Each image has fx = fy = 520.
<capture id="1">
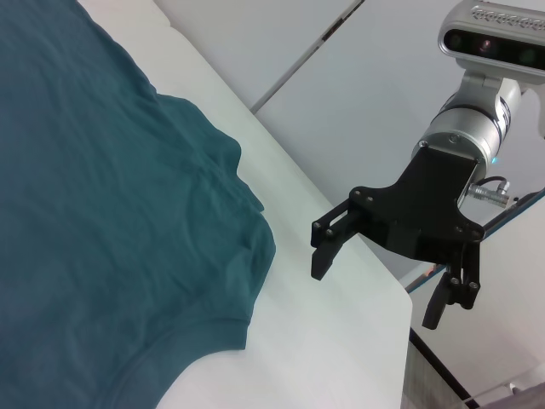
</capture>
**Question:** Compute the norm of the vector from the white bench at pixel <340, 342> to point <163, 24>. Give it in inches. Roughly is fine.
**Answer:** Approximately 22 inches

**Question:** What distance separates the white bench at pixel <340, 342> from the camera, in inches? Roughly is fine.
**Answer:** Approximately 20 inches

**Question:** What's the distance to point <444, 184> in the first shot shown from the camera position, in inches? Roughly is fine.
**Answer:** Approximately 15 inches

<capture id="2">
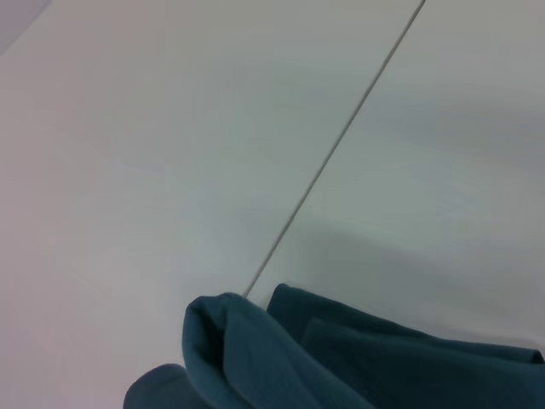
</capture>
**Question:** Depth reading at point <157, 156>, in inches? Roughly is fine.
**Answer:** Approximately 22 inches

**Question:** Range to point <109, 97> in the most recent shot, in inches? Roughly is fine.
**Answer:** Approximately 25 inches

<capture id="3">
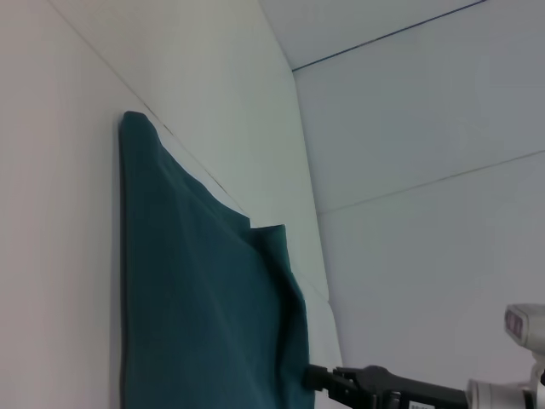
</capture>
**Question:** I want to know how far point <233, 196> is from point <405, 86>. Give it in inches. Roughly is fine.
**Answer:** Approximately 25 inches

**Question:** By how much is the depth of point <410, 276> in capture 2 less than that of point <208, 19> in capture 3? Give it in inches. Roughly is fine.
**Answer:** 12 inches

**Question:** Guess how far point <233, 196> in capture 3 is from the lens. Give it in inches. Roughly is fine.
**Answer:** Approximately 24 inches

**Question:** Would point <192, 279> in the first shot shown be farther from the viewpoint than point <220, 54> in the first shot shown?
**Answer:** No

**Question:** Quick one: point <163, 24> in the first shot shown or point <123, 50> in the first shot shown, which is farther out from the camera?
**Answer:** Point <163, 24> in the first shot shown

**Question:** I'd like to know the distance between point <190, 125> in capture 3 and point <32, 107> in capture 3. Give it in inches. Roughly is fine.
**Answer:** Approximately 9 inches

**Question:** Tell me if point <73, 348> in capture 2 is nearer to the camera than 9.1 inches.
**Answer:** No

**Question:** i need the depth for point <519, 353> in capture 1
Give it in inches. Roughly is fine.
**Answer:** Approximately 92 inches

